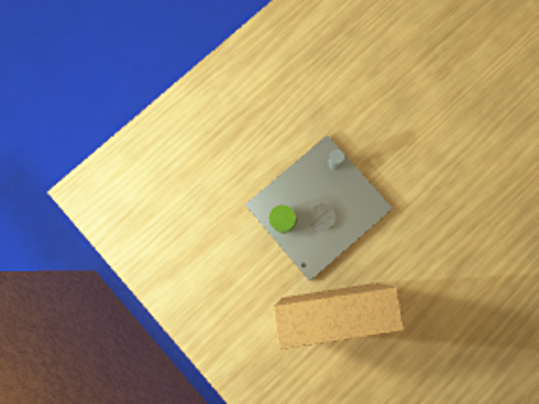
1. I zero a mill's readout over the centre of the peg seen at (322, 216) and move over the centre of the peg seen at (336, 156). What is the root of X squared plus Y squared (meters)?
About 0.09 m
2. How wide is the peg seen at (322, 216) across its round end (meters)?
About 0.04 m
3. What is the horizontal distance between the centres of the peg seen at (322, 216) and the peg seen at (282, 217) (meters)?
About 0.06 m
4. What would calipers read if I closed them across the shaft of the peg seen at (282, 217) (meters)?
About 0.04 m
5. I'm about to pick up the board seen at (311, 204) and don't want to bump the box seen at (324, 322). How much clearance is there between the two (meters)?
About 0.02 m
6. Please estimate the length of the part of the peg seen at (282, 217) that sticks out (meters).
About 0.06 m
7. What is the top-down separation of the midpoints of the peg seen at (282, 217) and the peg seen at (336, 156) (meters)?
About 0.12 m
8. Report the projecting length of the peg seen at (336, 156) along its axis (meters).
About 0.06 m
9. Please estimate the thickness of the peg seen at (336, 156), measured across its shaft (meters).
About 0.02 m
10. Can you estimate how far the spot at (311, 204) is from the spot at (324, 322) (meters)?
About 0.25 m
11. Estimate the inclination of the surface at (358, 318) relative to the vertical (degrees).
About 90°
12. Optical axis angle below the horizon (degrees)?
About 82°
